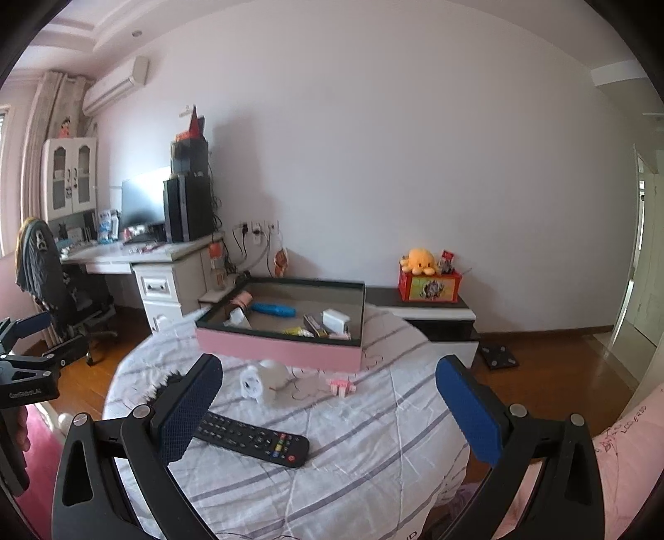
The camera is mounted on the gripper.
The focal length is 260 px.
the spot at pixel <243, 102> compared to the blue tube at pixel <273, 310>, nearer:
The blue tube at pixel <273, 310>.
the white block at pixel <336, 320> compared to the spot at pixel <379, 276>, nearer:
The white block at pixel <336, 320>.
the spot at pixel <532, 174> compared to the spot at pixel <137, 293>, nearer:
The spot at pixel <532, 174>.
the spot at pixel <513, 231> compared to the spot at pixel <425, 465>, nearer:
The spot at pixel <425, 465>.
